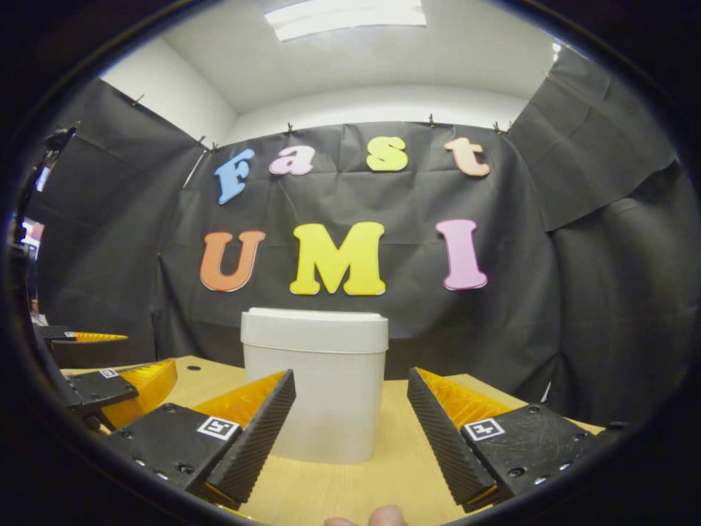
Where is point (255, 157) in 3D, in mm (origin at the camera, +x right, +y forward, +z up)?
(-534, 1101, 672)

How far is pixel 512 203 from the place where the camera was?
79.7cm

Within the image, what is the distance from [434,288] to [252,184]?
100.7cm

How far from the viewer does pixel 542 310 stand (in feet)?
2.245

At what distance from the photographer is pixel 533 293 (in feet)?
2.328

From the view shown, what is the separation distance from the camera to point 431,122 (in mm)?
993

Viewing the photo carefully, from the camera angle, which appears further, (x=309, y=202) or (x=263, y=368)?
(x=309, y=202)

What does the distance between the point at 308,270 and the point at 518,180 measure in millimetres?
1055

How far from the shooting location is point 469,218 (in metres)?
0.828

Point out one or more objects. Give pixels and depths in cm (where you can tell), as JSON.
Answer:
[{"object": "desk", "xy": [396, 467]}, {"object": "bin", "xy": [323, 387], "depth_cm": 25.3}]

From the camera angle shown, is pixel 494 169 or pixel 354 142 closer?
pixel 494 169

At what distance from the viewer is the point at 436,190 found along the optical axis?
2.952ft

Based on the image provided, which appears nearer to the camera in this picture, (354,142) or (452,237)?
(452,237)

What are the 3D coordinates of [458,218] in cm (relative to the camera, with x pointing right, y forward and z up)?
(42.6, 84.1, 20.3)

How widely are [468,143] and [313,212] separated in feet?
2.817

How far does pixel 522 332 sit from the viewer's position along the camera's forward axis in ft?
2.255

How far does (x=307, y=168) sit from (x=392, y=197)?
17.60 inches

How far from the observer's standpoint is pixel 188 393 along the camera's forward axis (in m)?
0.432
